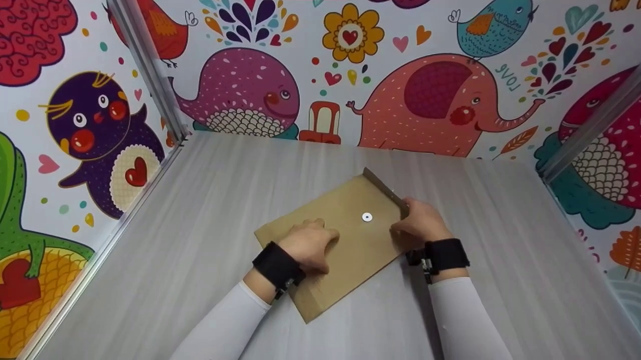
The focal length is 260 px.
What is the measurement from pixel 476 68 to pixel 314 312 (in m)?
0.672

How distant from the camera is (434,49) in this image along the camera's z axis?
621 millimetres

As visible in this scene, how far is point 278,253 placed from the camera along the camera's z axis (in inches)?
17.97

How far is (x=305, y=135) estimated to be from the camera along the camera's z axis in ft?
2.769

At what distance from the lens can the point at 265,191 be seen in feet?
2.329

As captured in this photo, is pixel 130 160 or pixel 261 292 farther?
pixel 130 160

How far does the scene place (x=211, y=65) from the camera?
70.7 centimetres

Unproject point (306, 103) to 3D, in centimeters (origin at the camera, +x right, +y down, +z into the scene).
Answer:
(-4.3, -21.1, 76.2)

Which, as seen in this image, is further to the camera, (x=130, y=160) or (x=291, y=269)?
(x=130, y=160)

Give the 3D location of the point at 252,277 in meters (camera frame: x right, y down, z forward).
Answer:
(-0.115, 0.173, 0.442)

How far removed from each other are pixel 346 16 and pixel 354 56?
0.295 ft

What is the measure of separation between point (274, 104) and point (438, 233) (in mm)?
556

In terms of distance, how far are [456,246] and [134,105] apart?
843 mm

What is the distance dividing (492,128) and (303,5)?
614mm

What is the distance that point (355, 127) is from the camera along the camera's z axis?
805mm

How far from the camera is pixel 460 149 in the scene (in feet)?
2.715

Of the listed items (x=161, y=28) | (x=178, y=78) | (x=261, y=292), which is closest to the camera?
(x=261, y=292)

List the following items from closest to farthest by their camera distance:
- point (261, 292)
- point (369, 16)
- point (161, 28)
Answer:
1. point (261, 292)
2. point (369, 16)
3. point (161, 28)

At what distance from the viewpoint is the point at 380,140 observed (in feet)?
2.717

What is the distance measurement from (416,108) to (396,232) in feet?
1.167

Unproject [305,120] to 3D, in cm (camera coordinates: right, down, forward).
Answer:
(-4.7, -17.0, 80.0)

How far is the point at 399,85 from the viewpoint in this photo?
0.696 meters

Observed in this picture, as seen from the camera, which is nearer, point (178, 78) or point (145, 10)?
point (145, 10)
